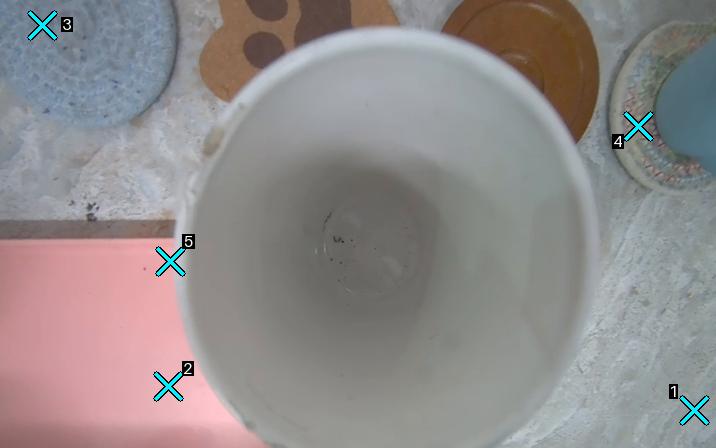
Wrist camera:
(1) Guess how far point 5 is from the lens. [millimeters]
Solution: 192 mm
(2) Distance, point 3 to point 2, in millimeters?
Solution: 216 mm
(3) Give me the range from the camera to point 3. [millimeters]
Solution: 190 mm
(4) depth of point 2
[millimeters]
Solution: 192 mm
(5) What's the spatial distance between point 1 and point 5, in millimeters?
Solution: 395 mm
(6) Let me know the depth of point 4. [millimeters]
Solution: 205 mm
